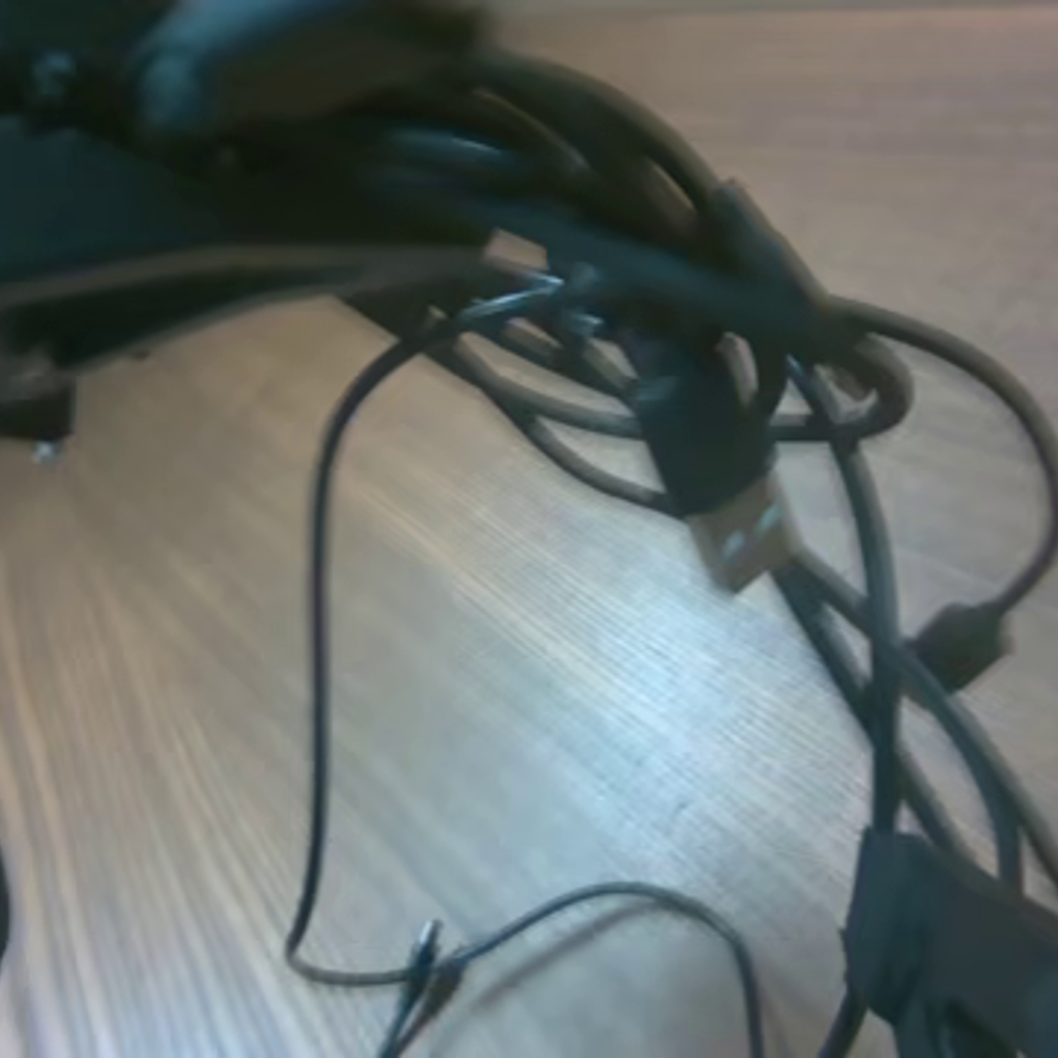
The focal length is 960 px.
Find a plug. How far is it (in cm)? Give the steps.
Position in the image: (959, 645)
Edge pixels: (929, 668), (1002, 609)
Apparent size = sqrt((1002 - 929)^2 + (668 - 609)^2) = 94 px
Actual size: about 2.8 cm
Depth = focal length * actual size / apparent size = 960 * 2.8 / 94 = 28.6 cm
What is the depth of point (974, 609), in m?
0.281
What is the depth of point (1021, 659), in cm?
26.6
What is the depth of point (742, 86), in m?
0.513
